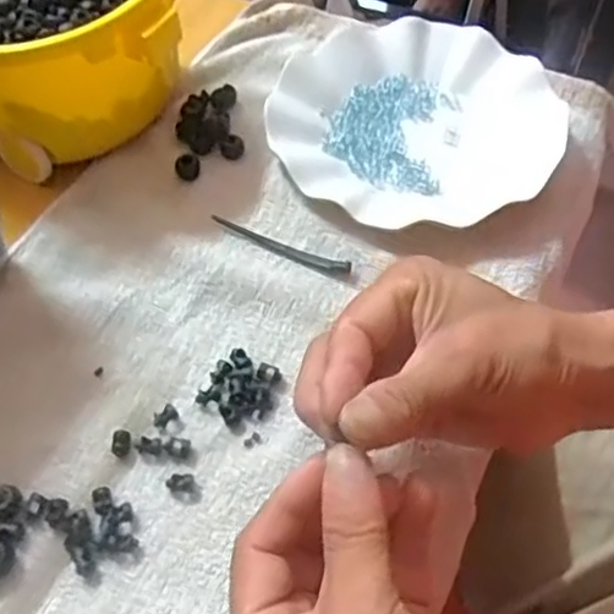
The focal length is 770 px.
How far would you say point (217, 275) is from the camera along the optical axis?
0.43 m

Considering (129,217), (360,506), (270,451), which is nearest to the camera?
(360,506)

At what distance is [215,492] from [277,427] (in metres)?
0.04

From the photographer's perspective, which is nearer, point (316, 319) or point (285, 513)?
point (285, 513)

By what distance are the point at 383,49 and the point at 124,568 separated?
37.1cm

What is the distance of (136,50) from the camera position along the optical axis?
17.26 inches

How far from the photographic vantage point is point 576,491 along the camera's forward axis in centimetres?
43.1

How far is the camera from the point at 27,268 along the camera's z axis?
1.452 feet

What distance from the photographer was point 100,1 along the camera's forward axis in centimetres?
48.3

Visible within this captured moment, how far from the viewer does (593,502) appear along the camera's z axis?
42.4 centimetres

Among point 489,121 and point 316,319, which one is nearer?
point 316,319

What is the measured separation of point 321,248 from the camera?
0.45m

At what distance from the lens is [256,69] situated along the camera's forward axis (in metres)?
0.54

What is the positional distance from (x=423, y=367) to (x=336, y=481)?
0.178 ft

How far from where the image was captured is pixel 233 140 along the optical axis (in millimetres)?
483

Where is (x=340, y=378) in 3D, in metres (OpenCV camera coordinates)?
(0.013, 0.027, 0.291)

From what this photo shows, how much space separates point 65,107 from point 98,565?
0.26 m

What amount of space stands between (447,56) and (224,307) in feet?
0.80

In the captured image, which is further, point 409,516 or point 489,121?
point 489,121

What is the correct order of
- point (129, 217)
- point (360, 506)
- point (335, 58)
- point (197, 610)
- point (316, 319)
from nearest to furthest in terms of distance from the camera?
point (360, 506) → point (197, 610) → point (316, 319) → point (129, 217) → point (335, 58)

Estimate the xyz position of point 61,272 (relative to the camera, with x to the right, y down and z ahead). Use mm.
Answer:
(-140, -20, 437)

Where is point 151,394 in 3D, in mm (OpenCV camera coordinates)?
(-80, 45, 396)

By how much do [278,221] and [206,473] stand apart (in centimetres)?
16.3
